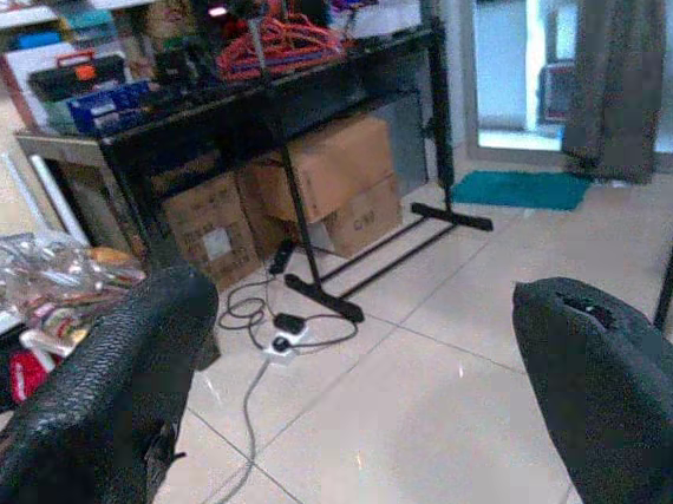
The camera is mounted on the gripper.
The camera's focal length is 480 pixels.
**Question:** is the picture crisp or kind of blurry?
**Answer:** it's kind of blurry and grainy.

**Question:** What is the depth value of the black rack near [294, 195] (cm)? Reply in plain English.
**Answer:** The camera is 133.0 centimeters from the black rack near [294, 195].

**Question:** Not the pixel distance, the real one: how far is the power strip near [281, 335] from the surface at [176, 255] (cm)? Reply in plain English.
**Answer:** Around 34.9 centimeters.

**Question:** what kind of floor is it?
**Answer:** shiny, light-colored tiles

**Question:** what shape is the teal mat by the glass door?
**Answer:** roughly rectangular

